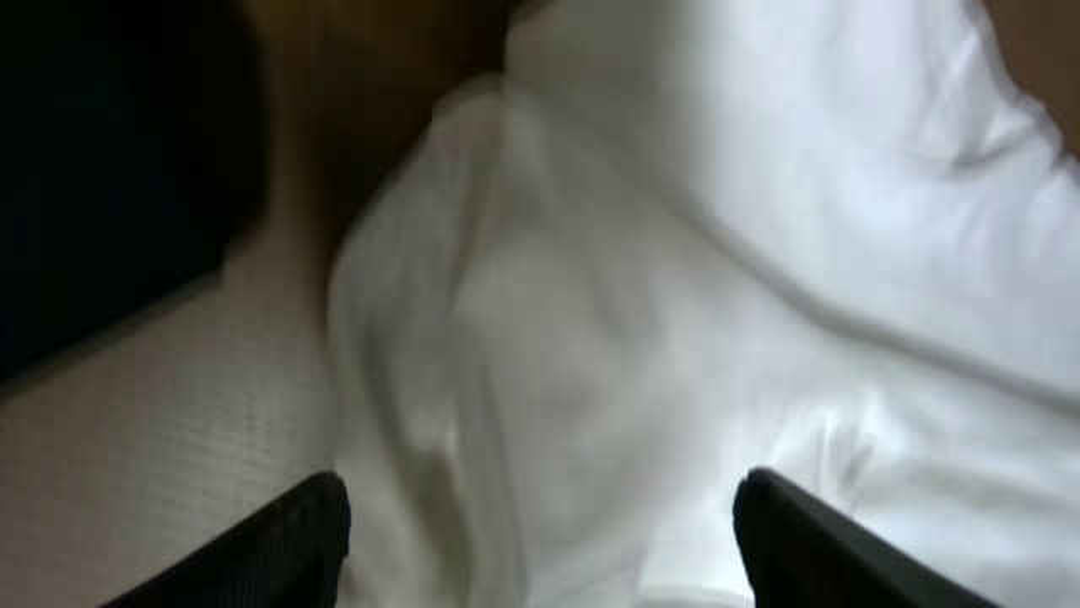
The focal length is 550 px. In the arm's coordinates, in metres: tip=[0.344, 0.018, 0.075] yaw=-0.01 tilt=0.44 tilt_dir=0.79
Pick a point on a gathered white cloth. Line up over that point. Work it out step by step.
Gathered white cloth: pixel (711, 260)
Going straight down, the gripper lands at: (456, 371)
Gap right in the picture ~ 0.092 m
Gap up in the picture ~ 0.034 m
Picture right, in the arm's axes = (cos(yaw), sin(yaw)) = (cos(-0.01), sin(-0.01)) = (1.000, -0.010)
Picture up, in the arm's axes = (-sin(yaw), cos(yaw)) = (0.010, 1.000)
Move = gap right * picture right + gap up * picture up = 0.092 * (1.000, -0.010) + 0.034 * (0.010, 1.000) = (0.092, 0.033) m
Goal = tip + move = (0.344, 0.018) + (0.092, 0.033) = (0.436, 0.051) m
Distance to move = sqrt(0.092**2 + 0.033**2) = 0.098 m
Already lined up (within 0.02 m)? 0.098 >= 0.02, so no
